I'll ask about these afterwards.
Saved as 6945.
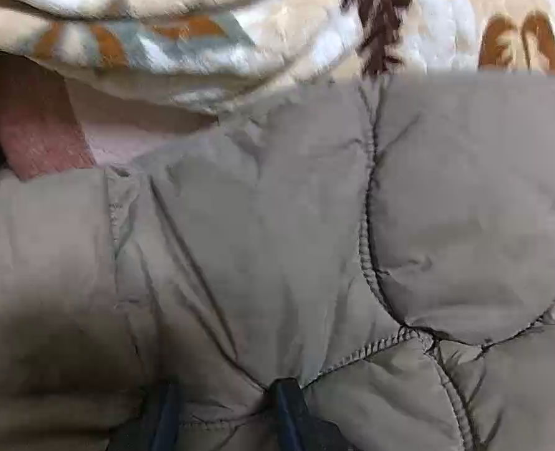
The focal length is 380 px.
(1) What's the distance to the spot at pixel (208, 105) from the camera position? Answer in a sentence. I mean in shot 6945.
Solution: The spot at pixel (208, 105) sits about 252 mm away.
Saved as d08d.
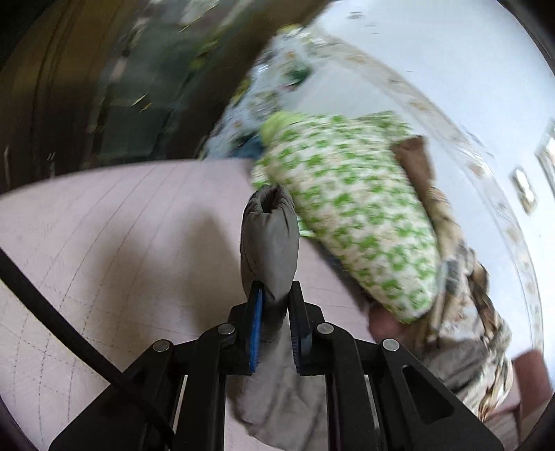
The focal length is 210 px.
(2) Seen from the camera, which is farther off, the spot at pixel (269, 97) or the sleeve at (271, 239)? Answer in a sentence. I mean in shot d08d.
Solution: The farther one is the spot at pixel (269, 97).
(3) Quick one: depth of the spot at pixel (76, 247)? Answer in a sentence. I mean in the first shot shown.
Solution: The camera is 125 mm from the spot at pixel (76, 247).
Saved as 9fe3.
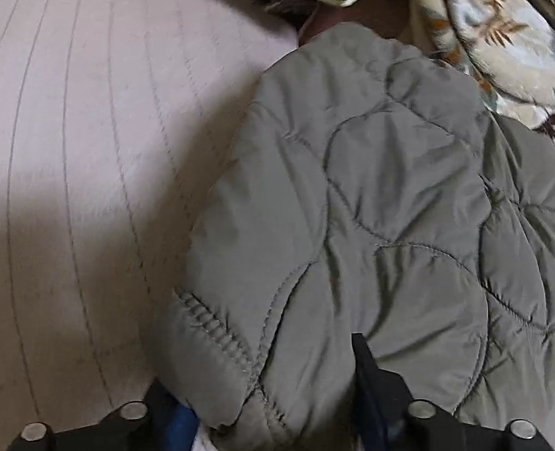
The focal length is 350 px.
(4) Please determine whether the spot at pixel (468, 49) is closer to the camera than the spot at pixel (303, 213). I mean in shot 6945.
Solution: No.
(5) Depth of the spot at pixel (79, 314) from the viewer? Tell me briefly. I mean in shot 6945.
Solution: 108 mm.
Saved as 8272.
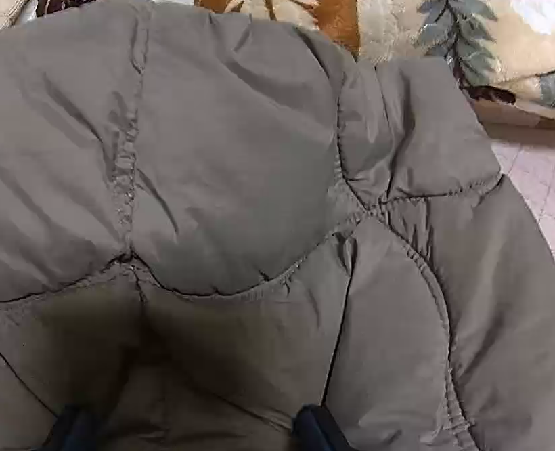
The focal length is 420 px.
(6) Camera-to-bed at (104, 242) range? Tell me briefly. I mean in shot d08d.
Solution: Close to 199 mm.
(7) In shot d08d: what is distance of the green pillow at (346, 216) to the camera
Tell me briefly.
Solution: 380 mm from the camera.
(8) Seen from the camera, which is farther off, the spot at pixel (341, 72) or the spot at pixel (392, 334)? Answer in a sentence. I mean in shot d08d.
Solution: The farther one is the spot at pixel (341, 72).
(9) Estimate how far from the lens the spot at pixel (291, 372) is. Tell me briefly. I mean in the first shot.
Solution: About 102 mm.
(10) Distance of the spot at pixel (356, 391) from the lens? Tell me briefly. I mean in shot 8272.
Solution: Close to 108 mm.
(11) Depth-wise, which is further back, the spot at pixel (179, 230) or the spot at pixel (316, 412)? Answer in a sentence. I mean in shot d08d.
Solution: I think the spot at pixel (179, 230).
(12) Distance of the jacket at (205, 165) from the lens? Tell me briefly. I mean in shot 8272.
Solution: 115 mm.
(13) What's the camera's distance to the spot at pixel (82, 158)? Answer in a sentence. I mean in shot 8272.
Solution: I'd estimate 108 mm.
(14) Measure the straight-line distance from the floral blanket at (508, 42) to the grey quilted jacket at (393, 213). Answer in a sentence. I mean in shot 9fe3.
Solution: I get 396 mm.
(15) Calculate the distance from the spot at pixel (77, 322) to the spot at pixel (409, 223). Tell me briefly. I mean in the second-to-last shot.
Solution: Just about 155 mm.
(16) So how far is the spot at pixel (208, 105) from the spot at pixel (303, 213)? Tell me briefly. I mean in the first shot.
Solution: Roughly 148 mm.
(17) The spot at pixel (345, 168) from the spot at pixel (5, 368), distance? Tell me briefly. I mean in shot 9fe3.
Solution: 175 mm or so.
